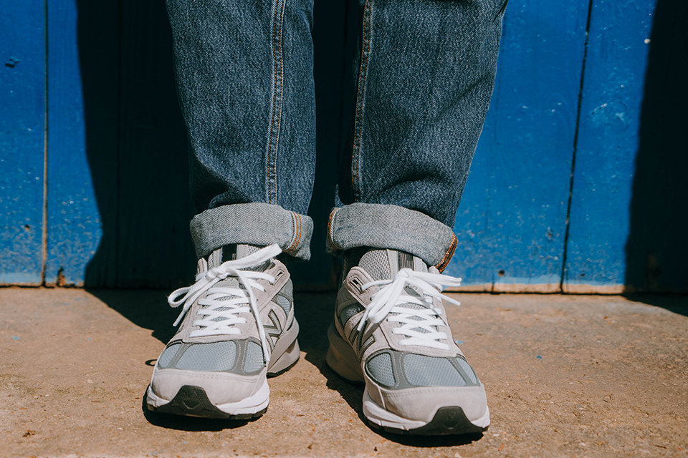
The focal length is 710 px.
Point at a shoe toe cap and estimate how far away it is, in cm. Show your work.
Location: (431, 401)
Edges: (370, 395), (486, 402)
Apparent span = √((486 - 370)² + (402 - 395)²) = 116 px
Real span ≈ 10.0 cm
Depth = focal length × real span / apparent span = 710 × 10.0 / 116 = 61.2 cm
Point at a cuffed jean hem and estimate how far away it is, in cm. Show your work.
Location: (390, 232)
Edges: (329, 222), (456, 242)
Apparent span = √((456 - 329)² + (242 - 222)²) = 129 px
Real span ≈ 13.1 cm
Depth = focal length × real span / apparent span = 710 × 13.1 / 129 = 72.1 cm
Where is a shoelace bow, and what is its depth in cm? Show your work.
Location: (218, 295)
Edges: (174, 325), (280, 252)
Apparent span = √((280 - 174)² + (325 - 252)²) = 129 px
Real span ≈ 12.8 cm
Depth = focal length × real span / apparent span = 710 × 12.8 / 129 = 70.4 cm
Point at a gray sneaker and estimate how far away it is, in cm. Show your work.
Location: (404, 348)
Edges: (361, 258), (446, 433)
Apparent span = √((446 - 361)² + (433 - 258)²) = 195 px
Real span ≈ 18.3 cm
Depth = focal length × real span / apparent span = 710 × 18.3 / 195 = 66.6 cm
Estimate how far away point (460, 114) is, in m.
0.720
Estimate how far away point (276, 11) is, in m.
0.704
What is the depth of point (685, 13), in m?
0.987
